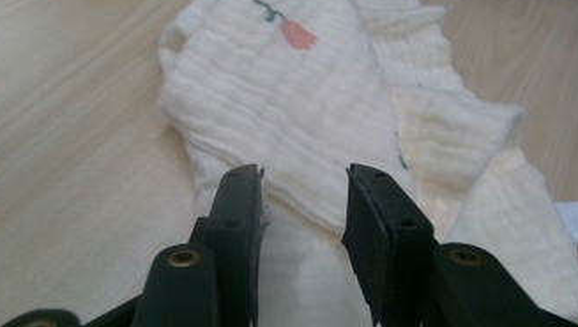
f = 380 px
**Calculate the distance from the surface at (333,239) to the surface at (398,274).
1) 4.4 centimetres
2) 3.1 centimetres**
2)

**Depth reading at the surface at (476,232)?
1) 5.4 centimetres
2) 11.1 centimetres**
2)

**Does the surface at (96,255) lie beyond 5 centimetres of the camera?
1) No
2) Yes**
2)

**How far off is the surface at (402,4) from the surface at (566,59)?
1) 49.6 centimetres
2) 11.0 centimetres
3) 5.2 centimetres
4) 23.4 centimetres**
2)

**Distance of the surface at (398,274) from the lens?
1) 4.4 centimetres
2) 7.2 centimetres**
2)

